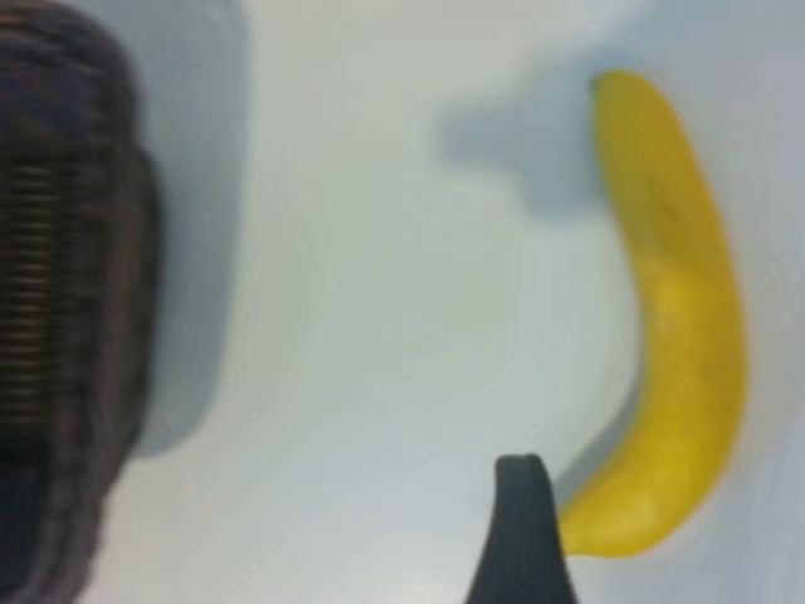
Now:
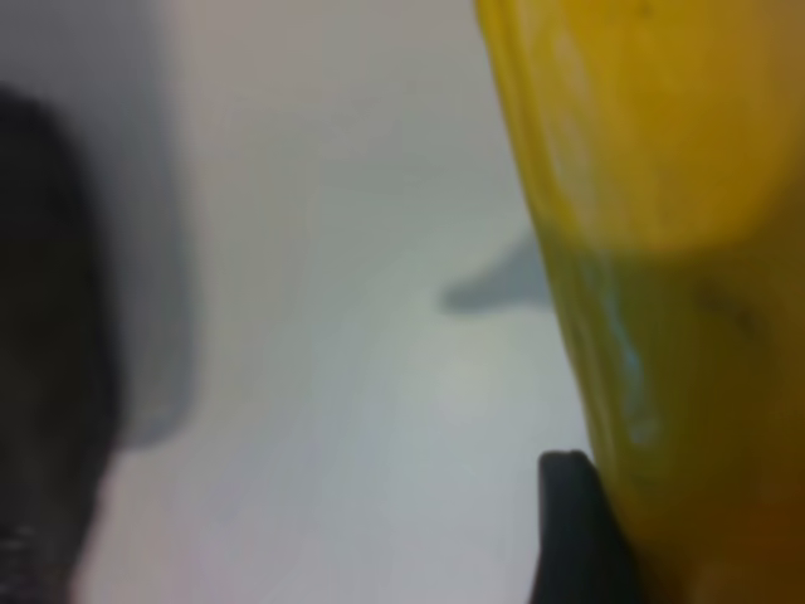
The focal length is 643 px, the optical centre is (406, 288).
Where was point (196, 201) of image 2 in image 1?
[316, 247]
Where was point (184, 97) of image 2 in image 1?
[320, 176]
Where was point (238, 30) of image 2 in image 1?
[366, 137]
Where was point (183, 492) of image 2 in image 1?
[255, 499]
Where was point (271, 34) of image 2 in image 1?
[387, 140]
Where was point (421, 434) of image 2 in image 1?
[474, 438]
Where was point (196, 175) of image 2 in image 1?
[319, 228]
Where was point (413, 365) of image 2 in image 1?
[470, 377]
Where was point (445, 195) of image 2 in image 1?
[500, 247]
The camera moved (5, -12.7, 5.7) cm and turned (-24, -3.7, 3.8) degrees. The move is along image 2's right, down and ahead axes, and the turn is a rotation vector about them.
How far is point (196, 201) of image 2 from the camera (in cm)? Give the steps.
In image 1: (316, 247)
Lens distortion: small
Corrected for the turn = (316, 247) rotated by (24, 3.7, -3.8) degrees = (338, -41)
Disparity in y = -41 - 201 = -242 px
Pixels from centre = -41 - 288 = -329 px
Depth = (focal length * move down - pixels from centre * move ahead) / disparity = (643 * (-12.7) - (-329) * 5.7) / (-242) = (-8166.1 - (-1875.3)) / (-242) = -6290.8 / (-242) = 26.0 cm
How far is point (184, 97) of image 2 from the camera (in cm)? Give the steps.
In image 1: (320, 176)
Lens distortion: small
Corrected for the turn = (320, 176) rotated by (24, 3.7, -3.8) degrees = (332, -135)
Disparity in y = -135 - 97 = -232 px
Pixels from centre = -135 - 288 = -423 px
Depth = (focal length * move down - pixels from centre * move ahead) / disparity = (643 * (-12.7) - (-423) * 5.7) / (-232) = (-8166.1 - (-2411.1)) / (-232) = -5755 / (-232) = 24.8 cm
